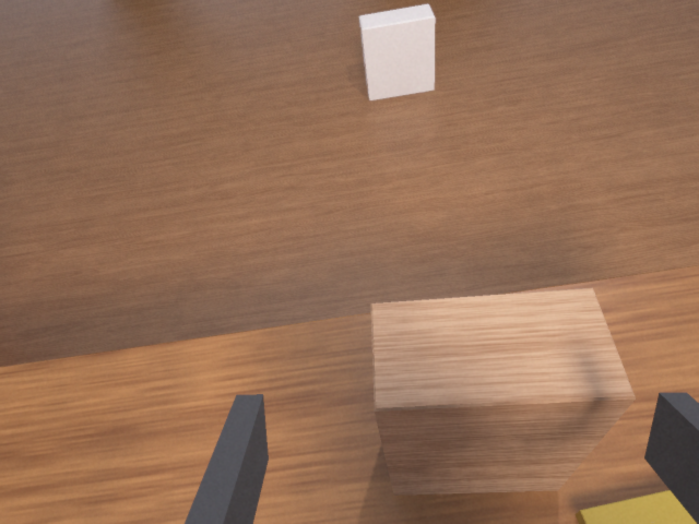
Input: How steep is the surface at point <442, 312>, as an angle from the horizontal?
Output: 0 degrees
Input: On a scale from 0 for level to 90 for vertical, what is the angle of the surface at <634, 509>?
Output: 0 degrees
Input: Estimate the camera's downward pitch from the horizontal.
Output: 51 degrees
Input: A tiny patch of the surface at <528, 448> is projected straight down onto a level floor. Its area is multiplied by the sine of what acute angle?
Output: 0 degrees
